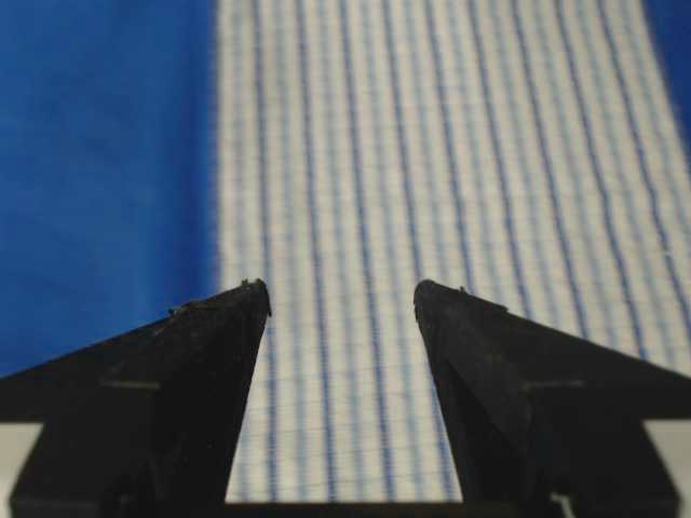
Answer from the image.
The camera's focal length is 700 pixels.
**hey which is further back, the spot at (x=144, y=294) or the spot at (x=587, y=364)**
The spot at (x=144, y=294).

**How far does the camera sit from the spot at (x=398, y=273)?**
14.6 inches.

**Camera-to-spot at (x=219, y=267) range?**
14.7 inches.

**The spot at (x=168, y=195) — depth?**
15.3 inches.

